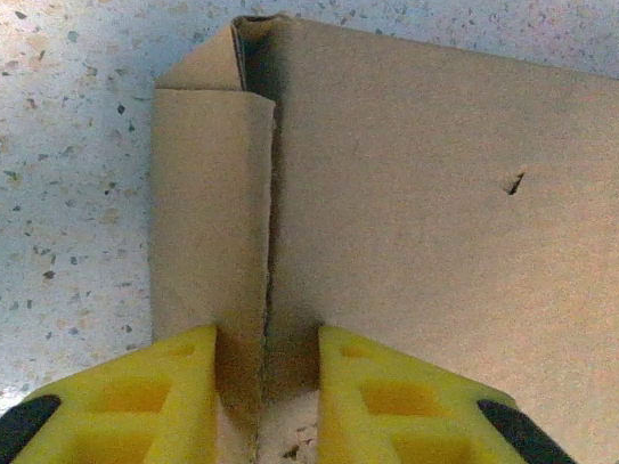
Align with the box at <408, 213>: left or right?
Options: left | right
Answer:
right
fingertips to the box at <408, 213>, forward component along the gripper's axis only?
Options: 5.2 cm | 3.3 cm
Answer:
3.3 cm
